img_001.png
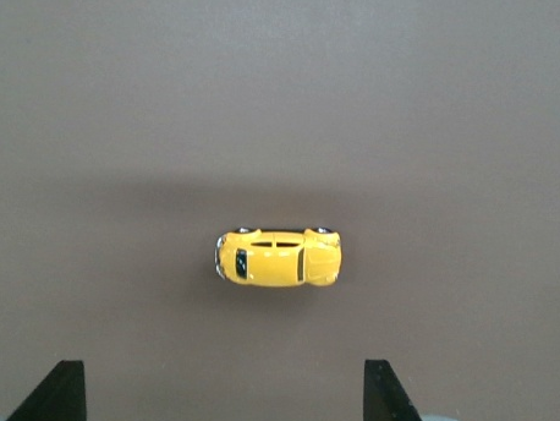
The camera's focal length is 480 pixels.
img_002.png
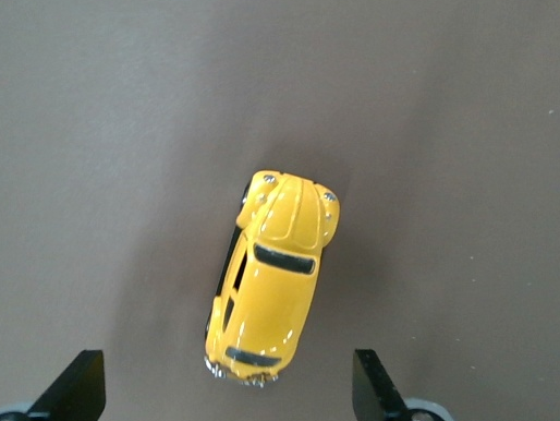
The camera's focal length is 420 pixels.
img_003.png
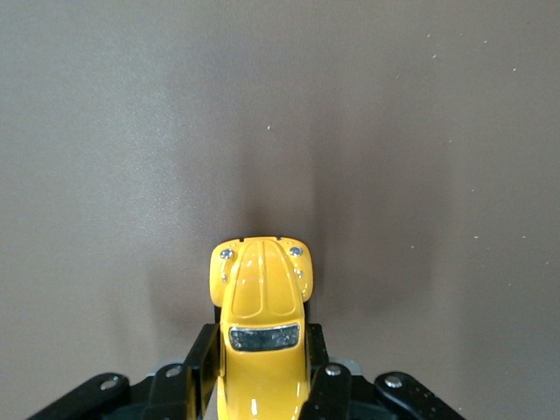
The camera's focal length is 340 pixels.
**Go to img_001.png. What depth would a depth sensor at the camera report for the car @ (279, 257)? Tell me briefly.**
I'd say 397 mm.

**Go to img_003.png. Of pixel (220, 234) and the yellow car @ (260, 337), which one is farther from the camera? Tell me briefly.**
Probably pixel (220, 234).

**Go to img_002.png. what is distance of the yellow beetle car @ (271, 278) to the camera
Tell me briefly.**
193 mm, roughly.

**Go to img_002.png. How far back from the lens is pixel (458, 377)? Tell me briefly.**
Estimated at 253 mm.

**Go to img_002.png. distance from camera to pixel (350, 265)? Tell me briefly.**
234 mm, roughly.

